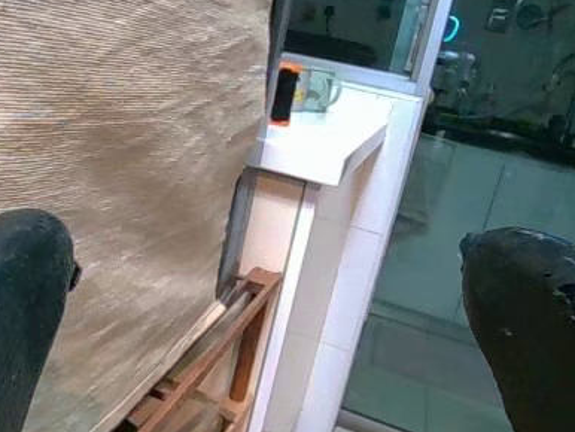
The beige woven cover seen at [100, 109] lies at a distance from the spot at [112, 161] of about 3.2cm.
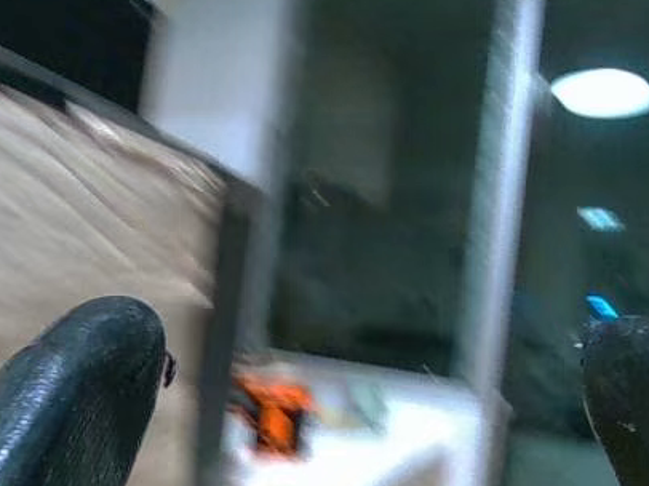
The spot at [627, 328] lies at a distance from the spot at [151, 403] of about 7.0cm.
